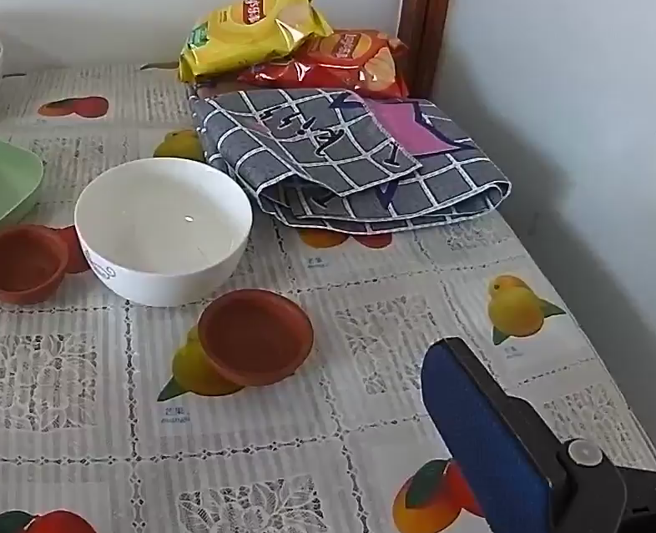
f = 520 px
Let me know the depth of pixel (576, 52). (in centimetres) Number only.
50.4
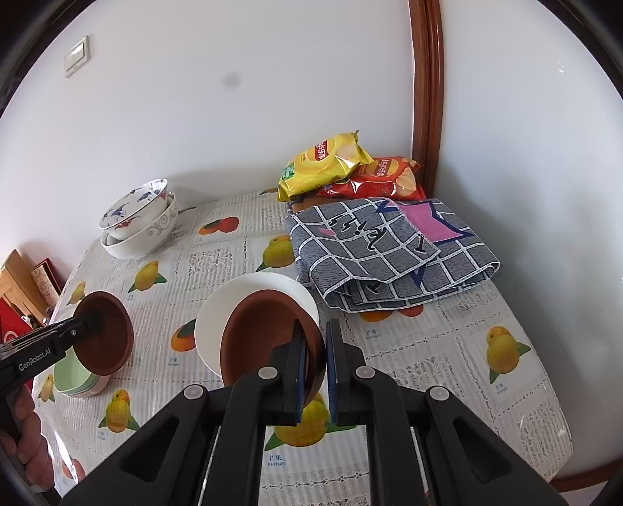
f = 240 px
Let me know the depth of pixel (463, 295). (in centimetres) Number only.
28.3
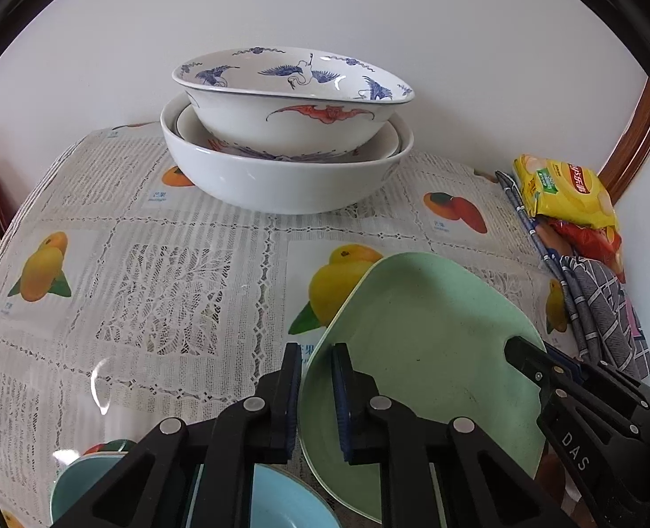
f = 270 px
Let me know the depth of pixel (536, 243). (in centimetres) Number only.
27.7
